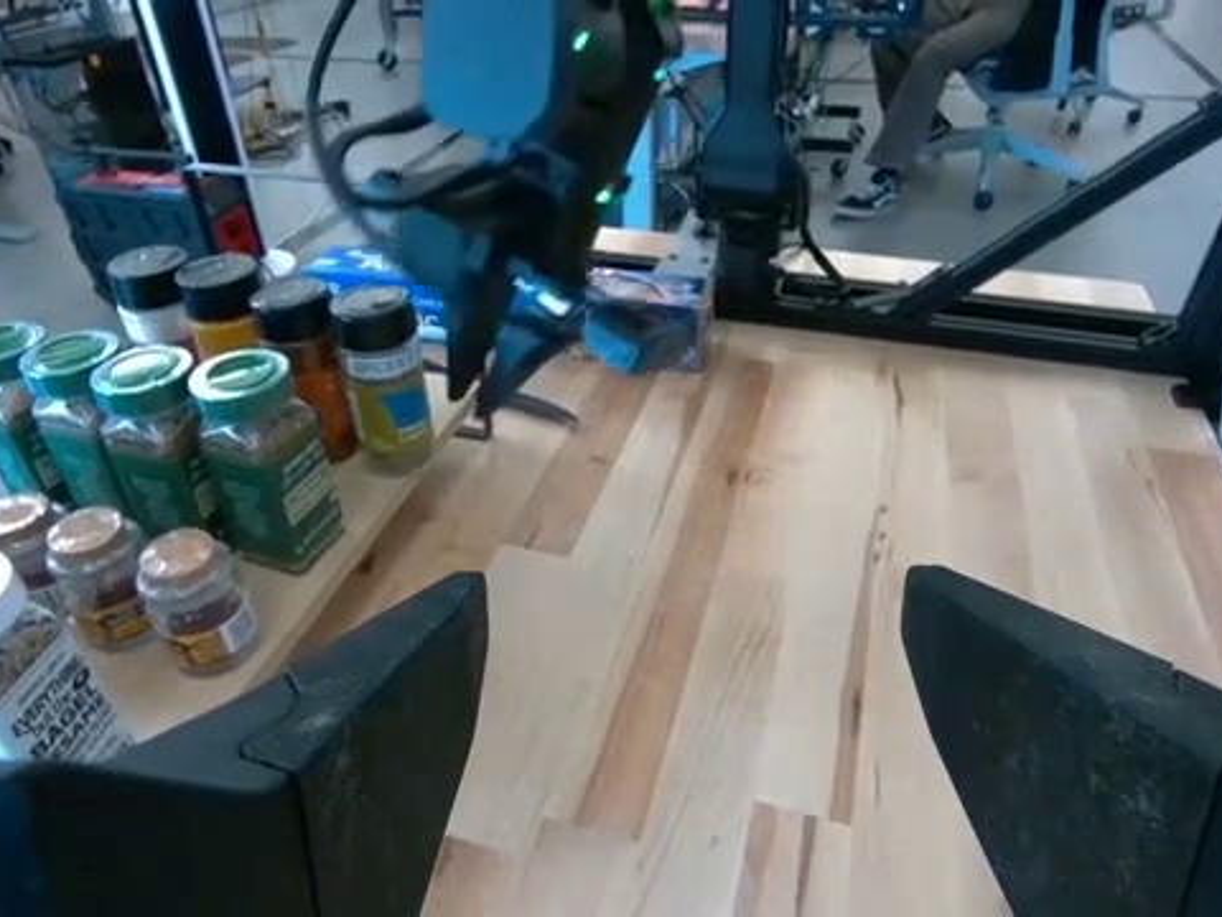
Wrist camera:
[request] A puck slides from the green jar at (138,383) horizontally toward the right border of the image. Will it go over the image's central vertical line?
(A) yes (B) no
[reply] (A) yes
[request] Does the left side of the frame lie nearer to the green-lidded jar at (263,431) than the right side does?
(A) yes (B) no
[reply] (A) yes
